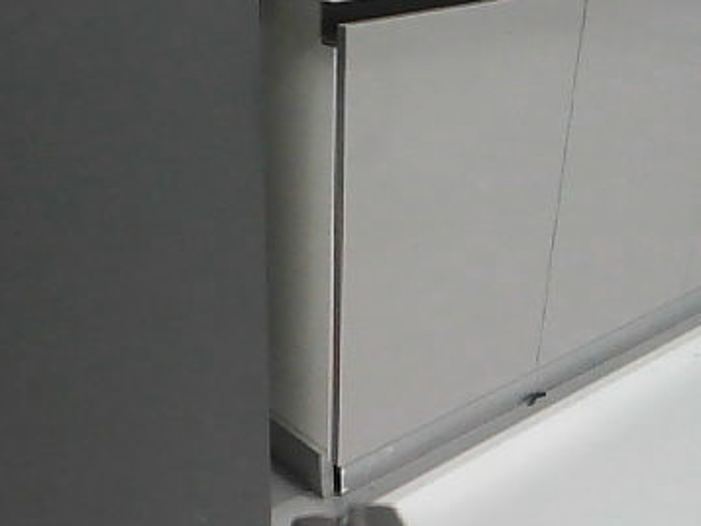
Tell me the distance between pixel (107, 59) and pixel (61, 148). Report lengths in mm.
88 mm.
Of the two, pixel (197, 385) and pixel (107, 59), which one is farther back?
Pixel (197, 385).
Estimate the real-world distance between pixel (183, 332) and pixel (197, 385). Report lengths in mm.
76 mm.
